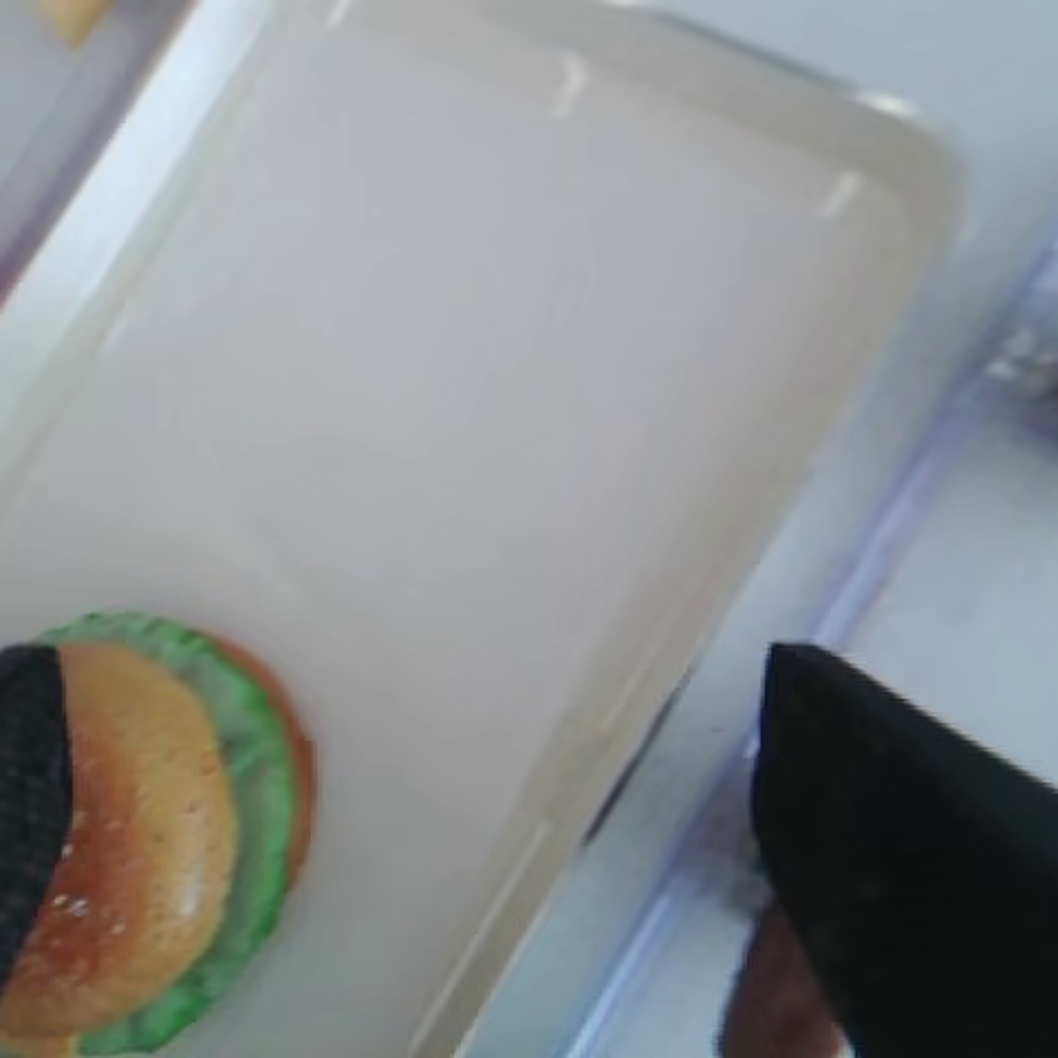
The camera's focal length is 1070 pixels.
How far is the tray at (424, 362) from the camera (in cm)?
34.2
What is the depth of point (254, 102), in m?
0.38
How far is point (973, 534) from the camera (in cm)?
29.7
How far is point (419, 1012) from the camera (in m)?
0.31
